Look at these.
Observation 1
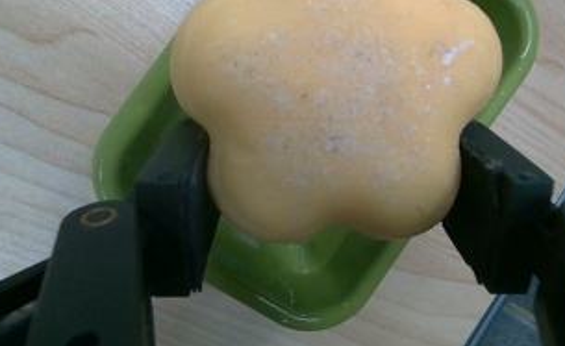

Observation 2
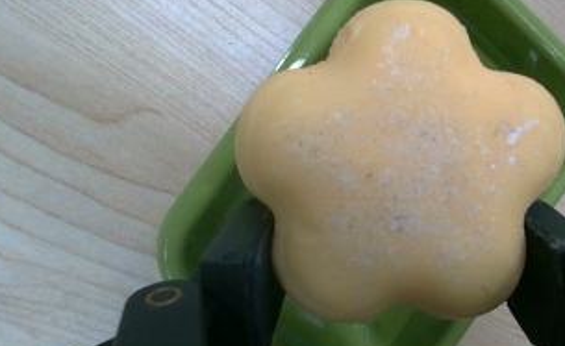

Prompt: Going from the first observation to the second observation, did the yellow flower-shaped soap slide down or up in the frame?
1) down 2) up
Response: 1)

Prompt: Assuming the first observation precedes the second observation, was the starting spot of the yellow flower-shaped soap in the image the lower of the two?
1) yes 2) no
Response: 2)

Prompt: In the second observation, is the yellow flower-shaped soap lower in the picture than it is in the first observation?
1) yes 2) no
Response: 1)

